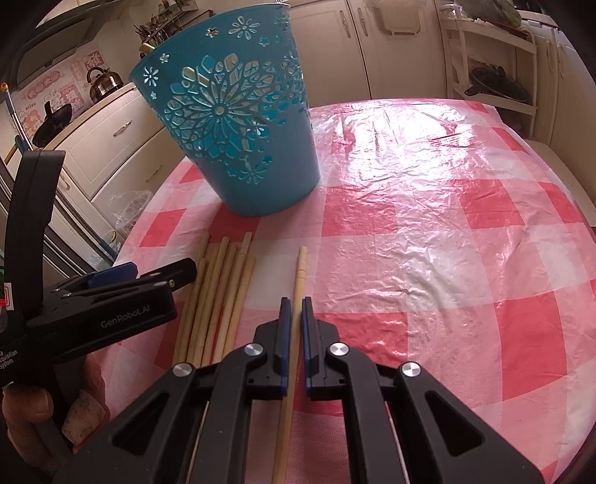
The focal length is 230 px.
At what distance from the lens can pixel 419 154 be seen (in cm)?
19.1

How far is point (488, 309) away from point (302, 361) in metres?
0.110

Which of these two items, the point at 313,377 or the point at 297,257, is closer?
the point at 313,377

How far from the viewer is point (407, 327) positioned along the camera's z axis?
10.7 cm

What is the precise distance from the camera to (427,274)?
121 mm

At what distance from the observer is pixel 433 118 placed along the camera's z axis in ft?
0.745

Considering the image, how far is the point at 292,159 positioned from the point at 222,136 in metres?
0.057

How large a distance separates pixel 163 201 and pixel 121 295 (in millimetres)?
238

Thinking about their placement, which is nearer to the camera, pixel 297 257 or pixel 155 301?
pixel 155 301

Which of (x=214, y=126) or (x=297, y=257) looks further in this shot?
(x=297, y=257)

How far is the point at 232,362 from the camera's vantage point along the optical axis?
72 millimetres

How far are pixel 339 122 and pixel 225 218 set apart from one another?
202 mm

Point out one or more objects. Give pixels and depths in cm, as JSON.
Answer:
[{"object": "bench", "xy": [428, 231], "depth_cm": 13.9}, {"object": "lone chopstick", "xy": [300, 276], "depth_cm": 14.7}]

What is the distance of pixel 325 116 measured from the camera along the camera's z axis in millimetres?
302

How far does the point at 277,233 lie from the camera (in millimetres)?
179

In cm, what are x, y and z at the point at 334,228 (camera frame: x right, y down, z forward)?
(2.6, -1.5, 16.6)

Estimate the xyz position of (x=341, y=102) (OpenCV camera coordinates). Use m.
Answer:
(0.208, -0.711, 0.933)

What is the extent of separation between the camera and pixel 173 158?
1.178 meters
